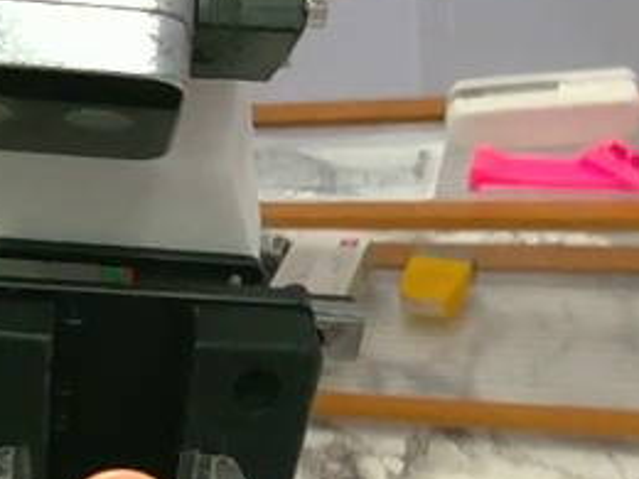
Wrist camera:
Seen from the camera, the spot at (94, 251) lies at a depth of eighteen centimetres.
Looking through the camera, the spot at (84, 413) is about seventeen centimetres away.
The spot at (148, 207) is at a depth of eighteen centimetres.
Of the spot at (266, 305) and the spot at (500, 249), the more remote from the camera is the spot at (500, 249).
The spot at (52, 227) has a depth from the camera of eighteen centimetres.
